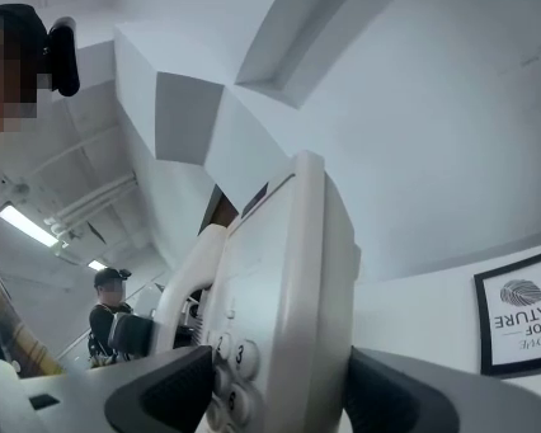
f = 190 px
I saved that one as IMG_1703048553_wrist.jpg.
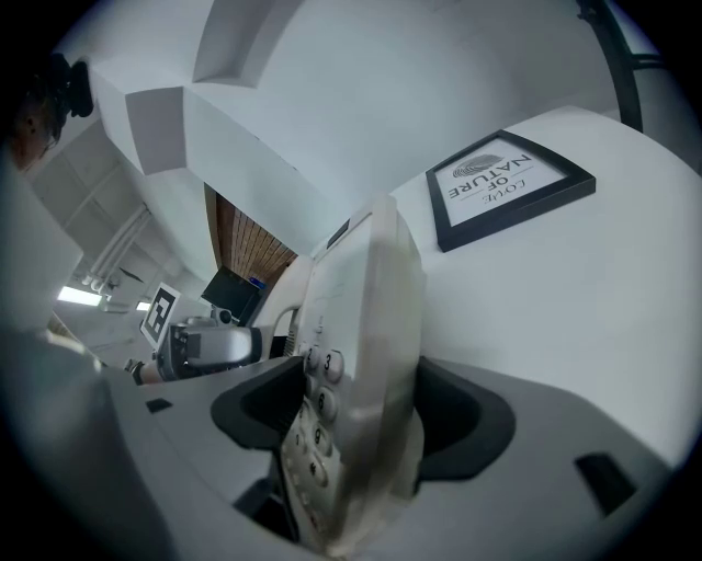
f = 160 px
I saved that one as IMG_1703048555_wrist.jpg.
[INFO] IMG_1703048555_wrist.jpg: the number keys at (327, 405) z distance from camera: 6.5 cm
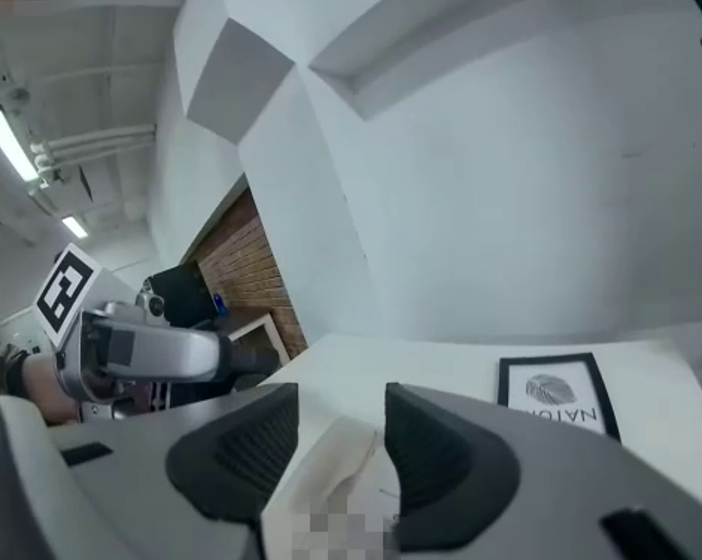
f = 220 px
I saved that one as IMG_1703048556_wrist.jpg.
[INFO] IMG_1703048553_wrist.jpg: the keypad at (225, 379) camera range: 6.7 cm
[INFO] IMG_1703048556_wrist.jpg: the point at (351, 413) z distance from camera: 36.0 cm
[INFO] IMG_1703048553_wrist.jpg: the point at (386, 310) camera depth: 36.0 cm
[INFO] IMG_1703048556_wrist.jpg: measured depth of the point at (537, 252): 43.6 cm
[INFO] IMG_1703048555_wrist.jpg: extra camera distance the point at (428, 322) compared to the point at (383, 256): 4.9 cm
